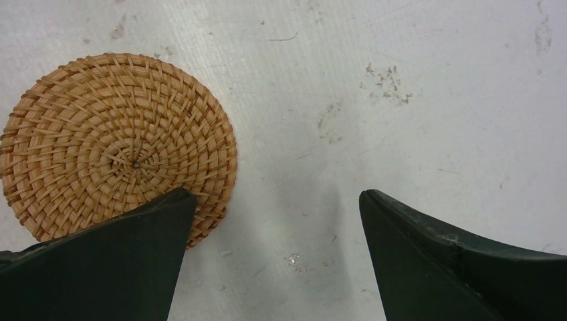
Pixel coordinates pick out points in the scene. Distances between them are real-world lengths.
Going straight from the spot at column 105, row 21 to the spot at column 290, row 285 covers 18 cm.
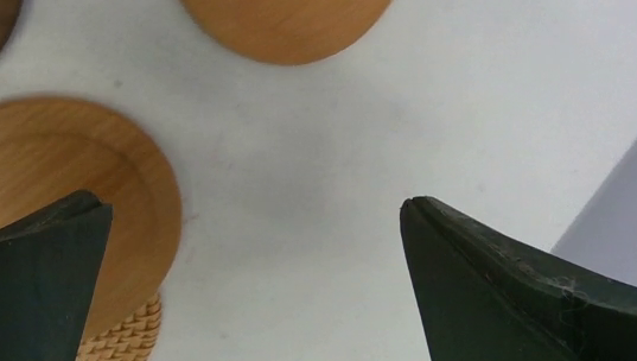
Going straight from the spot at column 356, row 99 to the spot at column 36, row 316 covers 15 cm.
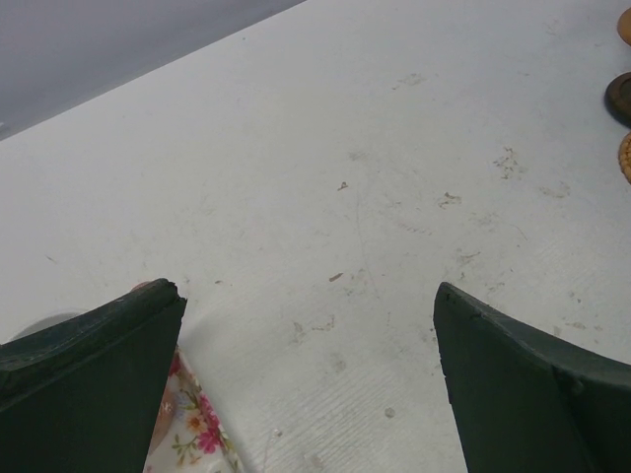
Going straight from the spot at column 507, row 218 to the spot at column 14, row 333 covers 42 cm.
